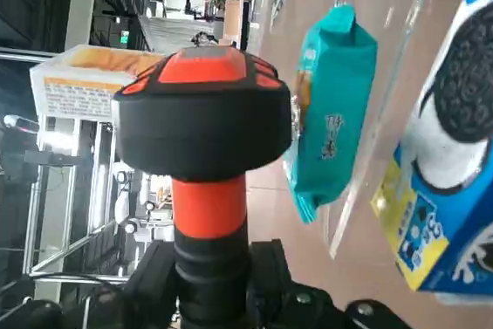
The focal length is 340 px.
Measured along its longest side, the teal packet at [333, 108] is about 5 in.
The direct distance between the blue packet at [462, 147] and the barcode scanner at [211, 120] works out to 4 in.
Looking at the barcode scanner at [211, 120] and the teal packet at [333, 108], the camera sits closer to the barcode scanner.
